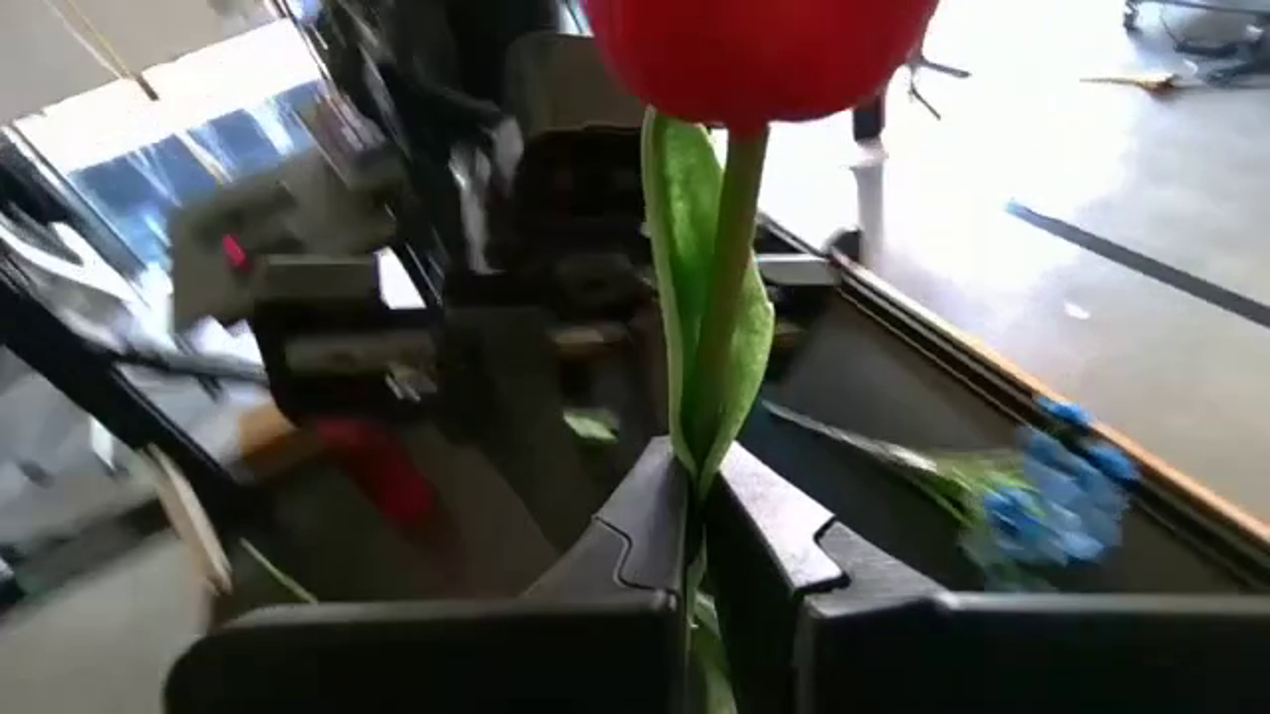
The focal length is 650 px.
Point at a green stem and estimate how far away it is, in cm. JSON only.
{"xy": [747, 145], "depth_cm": 7.7}
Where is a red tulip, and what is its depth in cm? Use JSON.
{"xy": [739, 62], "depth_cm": 6.8}
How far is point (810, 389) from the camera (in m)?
0.66
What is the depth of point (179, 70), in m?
2.56
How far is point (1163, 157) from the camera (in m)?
2.18
